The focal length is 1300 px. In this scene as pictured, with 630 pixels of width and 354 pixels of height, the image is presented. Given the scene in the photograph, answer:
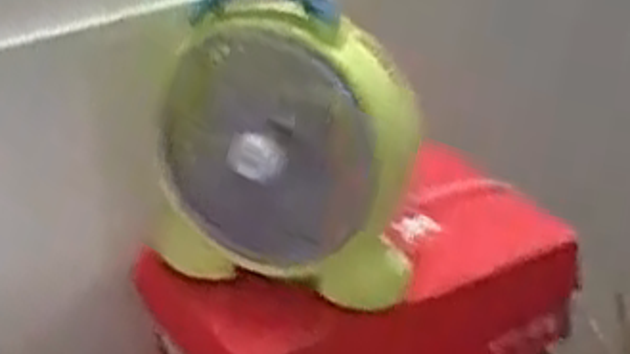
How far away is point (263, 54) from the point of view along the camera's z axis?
1025mm

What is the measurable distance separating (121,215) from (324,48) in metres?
0.223

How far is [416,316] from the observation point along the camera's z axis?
40.67 inches

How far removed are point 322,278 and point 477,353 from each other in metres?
0.147

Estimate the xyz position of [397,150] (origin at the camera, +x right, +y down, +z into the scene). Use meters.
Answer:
(0.069, -0.022, 1.087)

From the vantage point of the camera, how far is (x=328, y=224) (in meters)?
1.109

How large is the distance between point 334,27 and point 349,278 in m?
0.211

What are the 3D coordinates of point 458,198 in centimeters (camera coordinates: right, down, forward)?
(13.1, 1.9, 119.2)

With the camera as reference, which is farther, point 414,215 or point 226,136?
point 414,215

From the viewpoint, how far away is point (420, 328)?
1.036 meters

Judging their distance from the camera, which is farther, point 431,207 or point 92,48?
point 431,207

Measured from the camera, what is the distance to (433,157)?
1.233 metres

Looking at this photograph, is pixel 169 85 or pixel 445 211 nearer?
pixel 169 85

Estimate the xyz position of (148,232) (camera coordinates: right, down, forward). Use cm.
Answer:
(-14.2, 4.7, 110.9)

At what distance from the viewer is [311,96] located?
1.029 metres

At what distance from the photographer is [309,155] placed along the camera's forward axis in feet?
3.503

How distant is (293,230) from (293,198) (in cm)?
3.1

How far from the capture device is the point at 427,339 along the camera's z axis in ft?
3.372

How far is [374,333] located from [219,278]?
145 mm

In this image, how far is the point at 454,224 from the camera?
1216 mm

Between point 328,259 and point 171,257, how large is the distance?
0.450 ft
